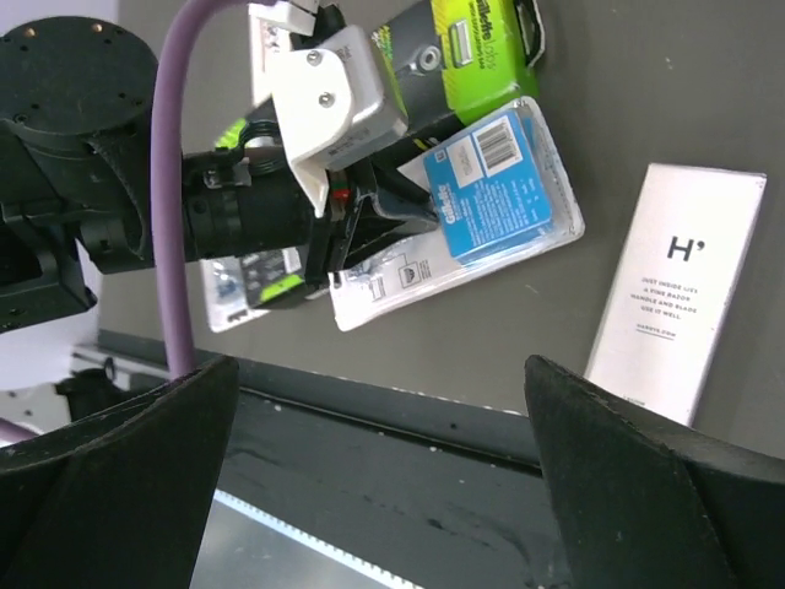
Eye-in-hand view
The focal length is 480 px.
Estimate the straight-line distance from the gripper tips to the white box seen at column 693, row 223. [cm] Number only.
21.6
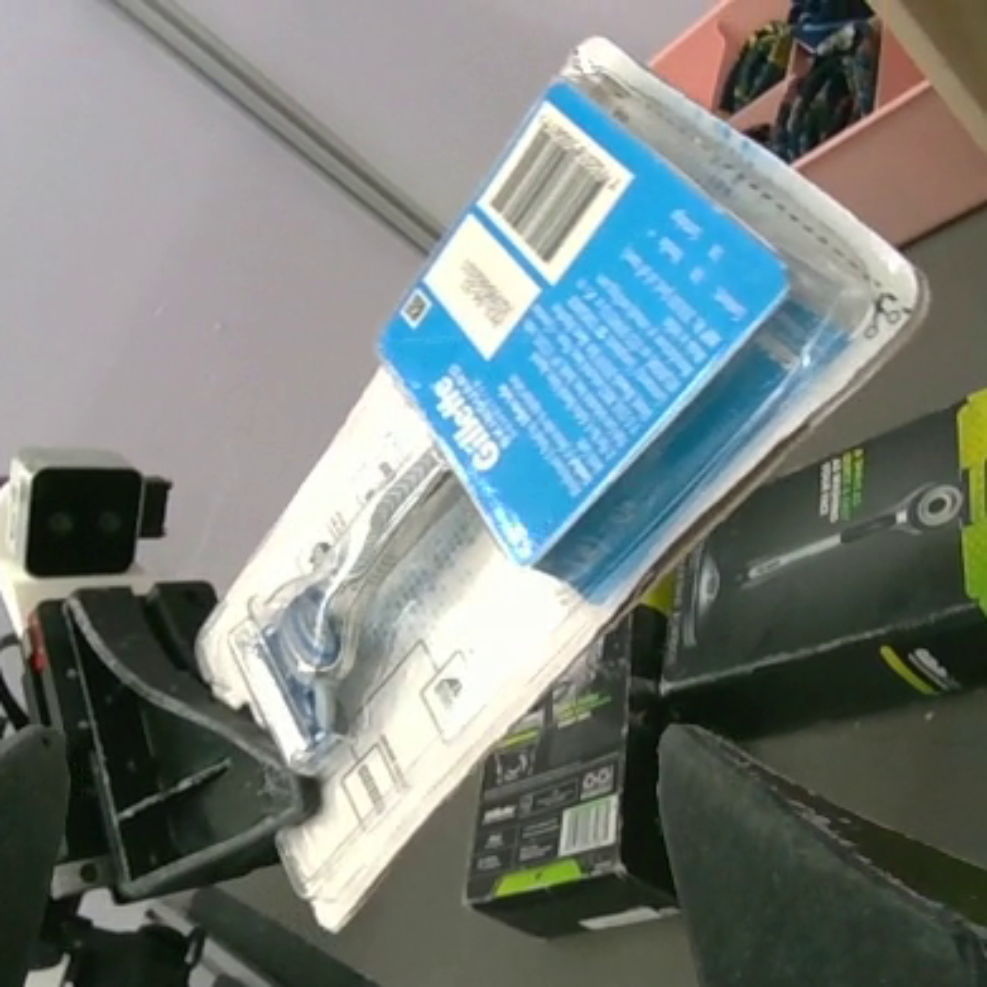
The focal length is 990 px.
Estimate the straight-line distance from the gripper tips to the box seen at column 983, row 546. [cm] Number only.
29.1
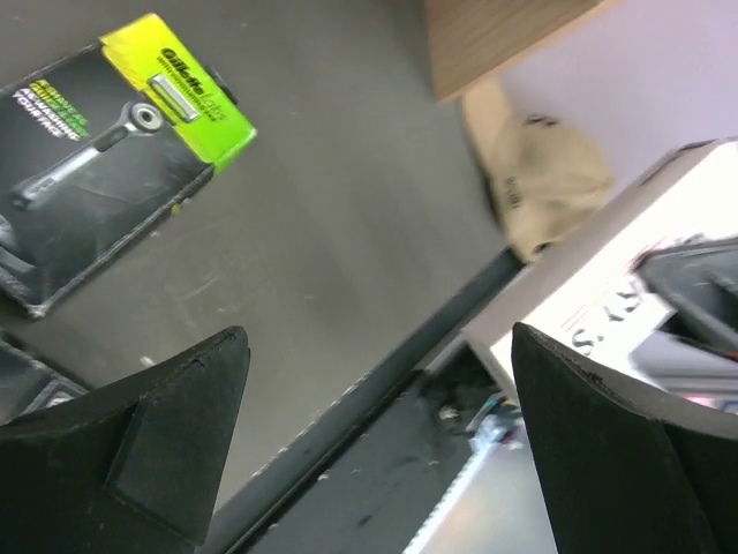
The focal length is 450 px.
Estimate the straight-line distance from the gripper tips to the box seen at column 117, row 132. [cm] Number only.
22.4
